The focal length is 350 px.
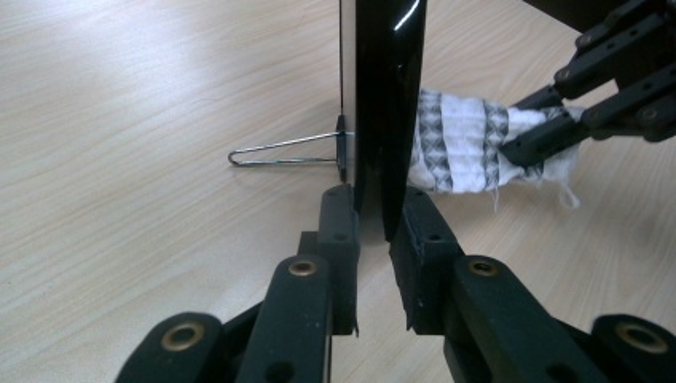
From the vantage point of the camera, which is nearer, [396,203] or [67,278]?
[396,203]

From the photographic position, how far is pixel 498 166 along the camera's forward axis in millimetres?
203

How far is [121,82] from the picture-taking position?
249 millimetres

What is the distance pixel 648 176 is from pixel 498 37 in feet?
0.68

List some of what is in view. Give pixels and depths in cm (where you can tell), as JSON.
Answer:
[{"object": "thin glossy board", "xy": [388, 96], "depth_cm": 6.9}, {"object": "cloth", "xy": [458, 139], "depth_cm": 20.1}, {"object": "wire stand", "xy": [284, 150]}]

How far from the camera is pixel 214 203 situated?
0.21 meters

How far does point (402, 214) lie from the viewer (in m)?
0.09

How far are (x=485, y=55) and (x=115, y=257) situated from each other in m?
0.37

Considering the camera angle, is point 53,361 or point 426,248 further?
point 53,361

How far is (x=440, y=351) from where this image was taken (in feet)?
0.60

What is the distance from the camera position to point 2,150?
201mm

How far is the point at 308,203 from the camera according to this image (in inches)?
8.61

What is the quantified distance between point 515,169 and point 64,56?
32.2 centimetres

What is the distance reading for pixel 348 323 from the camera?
0.08 m

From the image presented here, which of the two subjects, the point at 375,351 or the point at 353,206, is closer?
the point at 353,206

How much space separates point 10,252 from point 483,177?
25.2 centimetres

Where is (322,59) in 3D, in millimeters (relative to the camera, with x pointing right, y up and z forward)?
(-14, 117, 306)

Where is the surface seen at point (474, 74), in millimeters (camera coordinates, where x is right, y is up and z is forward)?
(133, 115, 337)
